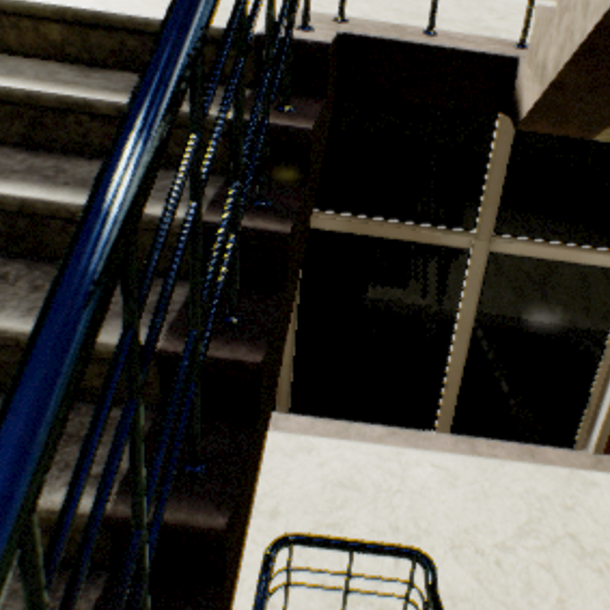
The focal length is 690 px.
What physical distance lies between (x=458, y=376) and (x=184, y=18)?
4.97 meters

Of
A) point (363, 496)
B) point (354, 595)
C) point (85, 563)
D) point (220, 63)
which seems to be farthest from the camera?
point (363, 496)

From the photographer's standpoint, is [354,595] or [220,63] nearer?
[220,63]

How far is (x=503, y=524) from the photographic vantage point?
5.01 m

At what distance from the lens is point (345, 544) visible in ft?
11.9

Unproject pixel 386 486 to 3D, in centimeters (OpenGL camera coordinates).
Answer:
(65, -133, -528)

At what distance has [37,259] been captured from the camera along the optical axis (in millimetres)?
1843

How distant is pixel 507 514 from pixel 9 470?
495 cm

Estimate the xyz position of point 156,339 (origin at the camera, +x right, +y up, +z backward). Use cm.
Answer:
(-21, -4, -107)

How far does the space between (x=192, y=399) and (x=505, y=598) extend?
12.7ft

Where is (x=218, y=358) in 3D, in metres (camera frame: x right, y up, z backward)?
(-0.17, -0.11, -1.54)

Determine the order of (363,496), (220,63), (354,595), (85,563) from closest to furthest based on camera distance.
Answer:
(85,563)
(220,63)
(354,595)
(363,496)

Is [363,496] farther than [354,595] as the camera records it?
Yes

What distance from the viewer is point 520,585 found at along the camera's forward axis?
459cm

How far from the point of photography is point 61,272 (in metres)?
0.77

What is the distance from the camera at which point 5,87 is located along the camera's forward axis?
191 cm

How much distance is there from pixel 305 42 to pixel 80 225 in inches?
54.9

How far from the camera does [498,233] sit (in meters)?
4.96

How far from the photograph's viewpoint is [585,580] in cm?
463

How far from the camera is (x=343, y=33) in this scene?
2160mm

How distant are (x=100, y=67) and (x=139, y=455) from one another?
4.87ft

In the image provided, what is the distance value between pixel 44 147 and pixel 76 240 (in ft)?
4.46
